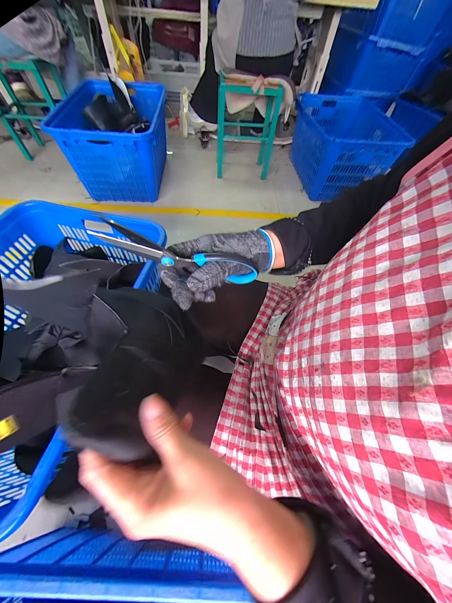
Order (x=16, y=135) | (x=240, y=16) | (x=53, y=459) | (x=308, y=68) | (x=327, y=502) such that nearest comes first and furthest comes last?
(x=327, y=502), (x=53, y=459), (x=240, y=16), (x=16, y=135), (x=308, y=68)

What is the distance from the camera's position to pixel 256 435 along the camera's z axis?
1.065 feet

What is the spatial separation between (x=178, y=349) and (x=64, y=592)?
36.7 cm

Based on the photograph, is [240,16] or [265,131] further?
[265,131]

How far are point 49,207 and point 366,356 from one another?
0.940m

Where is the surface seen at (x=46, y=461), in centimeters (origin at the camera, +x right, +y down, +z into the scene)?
(-30.1, 26.8, 35.9)

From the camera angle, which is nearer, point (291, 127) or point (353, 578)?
point (353, 578)

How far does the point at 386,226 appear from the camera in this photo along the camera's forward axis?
0.189 m

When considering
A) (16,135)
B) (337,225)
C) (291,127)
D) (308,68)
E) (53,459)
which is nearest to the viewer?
(337,225)

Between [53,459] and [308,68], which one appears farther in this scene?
[308,68]

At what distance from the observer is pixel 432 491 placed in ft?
0.353

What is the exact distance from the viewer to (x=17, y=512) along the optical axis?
0.321m

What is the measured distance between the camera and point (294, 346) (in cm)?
23.8

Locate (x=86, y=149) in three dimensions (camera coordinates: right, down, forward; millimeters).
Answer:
(-683, -748, 1051)

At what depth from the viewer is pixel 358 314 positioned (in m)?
0.174

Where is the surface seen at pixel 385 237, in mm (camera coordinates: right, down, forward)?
(137, -55, 184)

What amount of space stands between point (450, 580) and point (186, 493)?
0.469 ft

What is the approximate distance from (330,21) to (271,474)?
230.1 centimetres

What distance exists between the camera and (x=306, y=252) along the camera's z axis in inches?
12.18

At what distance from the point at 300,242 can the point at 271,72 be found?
5.224ft

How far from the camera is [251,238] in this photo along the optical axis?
0.276m

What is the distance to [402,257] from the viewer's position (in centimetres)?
16.7

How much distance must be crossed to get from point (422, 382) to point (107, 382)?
21.1 centimetres
